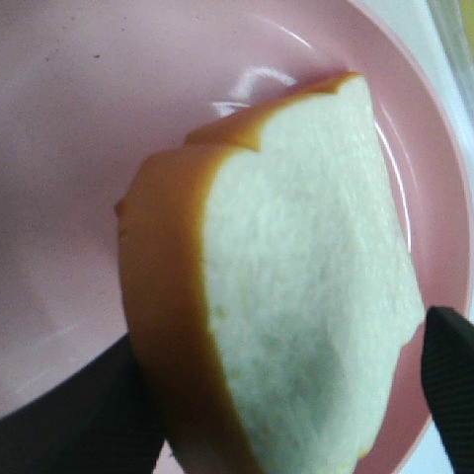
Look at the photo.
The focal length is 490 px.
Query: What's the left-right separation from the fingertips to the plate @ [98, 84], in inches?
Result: 2.5 to the left
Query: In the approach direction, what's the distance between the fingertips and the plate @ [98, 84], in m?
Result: 0.059
